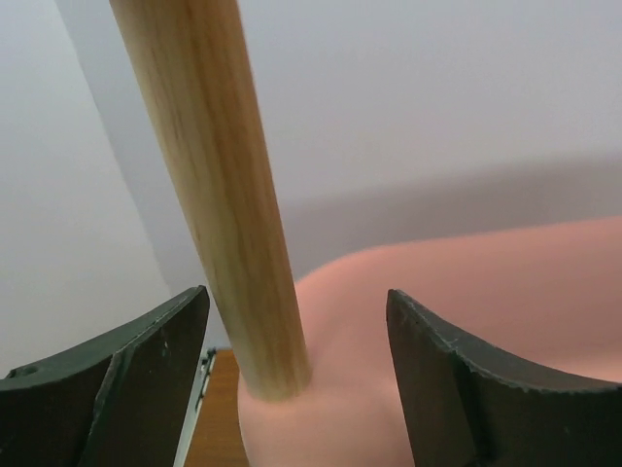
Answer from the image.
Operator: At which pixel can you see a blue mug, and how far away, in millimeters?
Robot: No blue mug visible.
